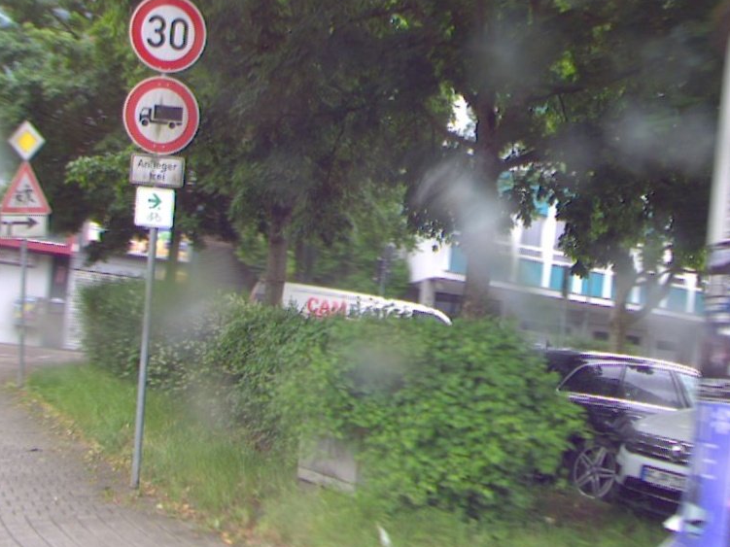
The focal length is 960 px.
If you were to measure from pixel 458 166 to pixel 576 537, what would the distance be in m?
4.53

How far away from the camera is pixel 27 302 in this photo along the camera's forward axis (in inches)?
1349

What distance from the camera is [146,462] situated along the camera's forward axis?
863 cm

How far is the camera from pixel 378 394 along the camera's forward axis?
6.71m

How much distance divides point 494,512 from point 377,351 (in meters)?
1.32

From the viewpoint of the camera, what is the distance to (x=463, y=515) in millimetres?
6094

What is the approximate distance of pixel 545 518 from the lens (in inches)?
275

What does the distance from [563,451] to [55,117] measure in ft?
41.6

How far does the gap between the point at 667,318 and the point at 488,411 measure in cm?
4055

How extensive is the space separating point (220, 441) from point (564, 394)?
13.7 ft

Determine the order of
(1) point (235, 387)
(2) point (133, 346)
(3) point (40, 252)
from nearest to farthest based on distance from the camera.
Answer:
(1) point (235, 387) → (2) point (133, 346) → (3) point (40, 252)

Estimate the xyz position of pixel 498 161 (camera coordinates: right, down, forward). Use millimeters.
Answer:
(1171, -922, 8396)

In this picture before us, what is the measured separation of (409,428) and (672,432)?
7.41 ft

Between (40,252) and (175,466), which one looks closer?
(175,466)

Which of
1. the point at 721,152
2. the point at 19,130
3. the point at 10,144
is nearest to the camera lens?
the point at 721,152

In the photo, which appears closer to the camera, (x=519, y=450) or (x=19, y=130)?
(x=519, y=450)

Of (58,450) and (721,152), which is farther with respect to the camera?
(58,450)

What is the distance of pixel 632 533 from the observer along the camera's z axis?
7.01 m

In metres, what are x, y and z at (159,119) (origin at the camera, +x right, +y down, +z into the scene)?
(-1.62, -1.16, 7.89)

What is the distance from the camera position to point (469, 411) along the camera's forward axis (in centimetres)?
618

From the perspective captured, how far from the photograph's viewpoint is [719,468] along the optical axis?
4.90 m

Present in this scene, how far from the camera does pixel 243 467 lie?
8.00 m

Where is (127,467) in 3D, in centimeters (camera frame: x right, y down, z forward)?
(-212, 169, 865)
